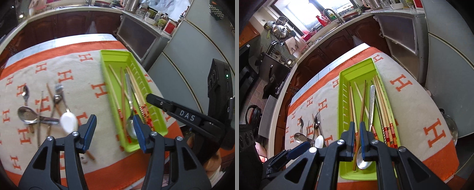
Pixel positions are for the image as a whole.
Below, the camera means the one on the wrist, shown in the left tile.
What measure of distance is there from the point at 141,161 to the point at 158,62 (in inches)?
26.24

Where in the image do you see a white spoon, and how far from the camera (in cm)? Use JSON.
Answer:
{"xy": [69, 122], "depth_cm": 16.3}

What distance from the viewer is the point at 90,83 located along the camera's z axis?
9.83 inches

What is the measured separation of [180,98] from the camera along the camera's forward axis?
497 mm

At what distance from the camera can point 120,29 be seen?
0.901 meters

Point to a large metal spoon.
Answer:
[28, 114]

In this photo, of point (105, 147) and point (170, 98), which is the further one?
point (170, 98)

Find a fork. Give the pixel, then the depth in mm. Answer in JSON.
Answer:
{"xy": [59, 89], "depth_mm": 196}

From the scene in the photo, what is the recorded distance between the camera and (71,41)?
1.140ft

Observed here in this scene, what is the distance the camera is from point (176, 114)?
0.082 meters

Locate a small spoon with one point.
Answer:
[26, 92]

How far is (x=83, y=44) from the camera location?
341mm

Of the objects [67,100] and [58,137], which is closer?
[58,137]

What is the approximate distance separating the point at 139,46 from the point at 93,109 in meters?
0.746

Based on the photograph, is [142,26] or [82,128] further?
[142,26]

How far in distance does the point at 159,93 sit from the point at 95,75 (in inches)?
9.24

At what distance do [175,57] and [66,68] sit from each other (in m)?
0.624

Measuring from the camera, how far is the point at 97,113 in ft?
0.693

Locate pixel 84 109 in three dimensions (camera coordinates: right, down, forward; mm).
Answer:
(-74, 44, 208)

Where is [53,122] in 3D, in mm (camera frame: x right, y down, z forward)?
(-144, 71, 166)

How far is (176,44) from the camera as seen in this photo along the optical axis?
1.421 feet
